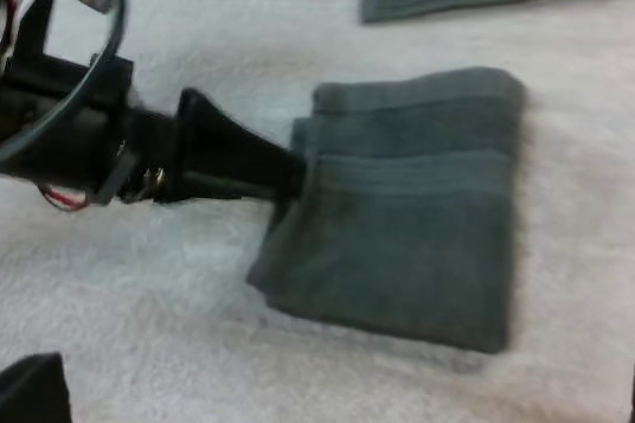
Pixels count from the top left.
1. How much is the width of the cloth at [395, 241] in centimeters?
12.9 cm
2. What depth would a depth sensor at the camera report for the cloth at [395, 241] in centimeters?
42.8 cm
